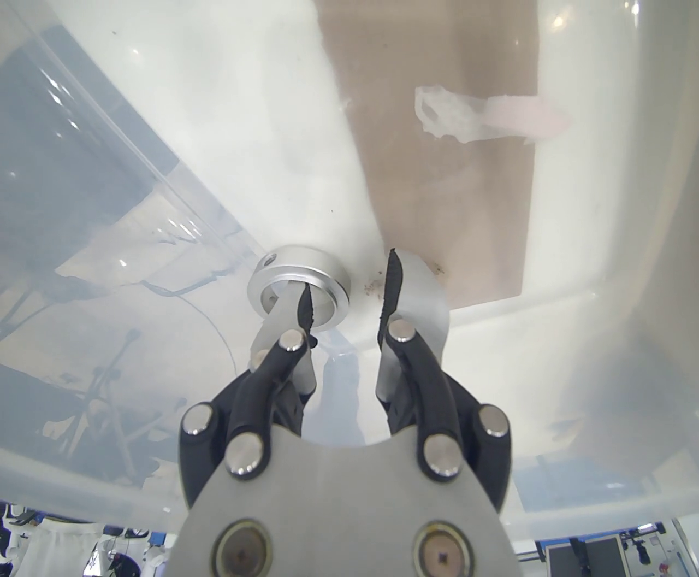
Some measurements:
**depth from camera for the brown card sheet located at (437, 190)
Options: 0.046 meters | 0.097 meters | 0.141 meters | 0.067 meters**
0.097 meters

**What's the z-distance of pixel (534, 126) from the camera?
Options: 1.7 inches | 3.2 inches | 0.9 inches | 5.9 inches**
3.2 inches

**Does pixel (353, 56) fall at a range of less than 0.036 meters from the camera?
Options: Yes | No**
No

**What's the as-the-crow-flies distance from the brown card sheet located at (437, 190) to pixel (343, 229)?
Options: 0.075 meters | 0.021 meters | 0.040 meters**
0.040 meters

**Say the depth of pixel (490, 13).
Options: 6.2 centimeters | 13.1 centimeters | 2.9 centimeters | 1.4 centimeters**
6.2 centimeters

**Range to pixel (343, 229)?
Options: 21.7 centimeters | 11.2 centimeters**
11.2 centimeters

